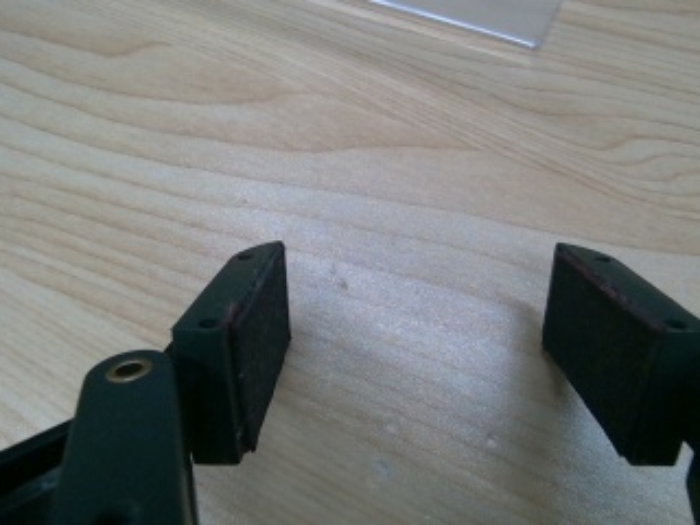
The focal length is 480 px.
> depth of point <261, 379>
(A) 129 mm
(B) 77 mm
(B)
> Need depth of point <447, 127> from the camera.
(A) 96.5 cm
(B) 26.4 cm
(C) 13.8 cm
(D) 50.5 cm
(C)
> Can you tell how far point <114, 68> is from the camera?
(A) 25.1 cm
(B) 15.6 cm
(B)
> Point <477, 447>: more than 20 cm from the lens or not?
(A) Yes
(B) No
(B)
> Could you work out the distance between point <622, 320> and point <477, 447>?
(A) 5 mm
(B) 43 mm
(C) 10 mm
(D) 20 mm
(B)
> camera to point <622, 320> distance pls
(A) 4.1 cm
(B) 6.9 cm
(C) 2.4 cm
(B)
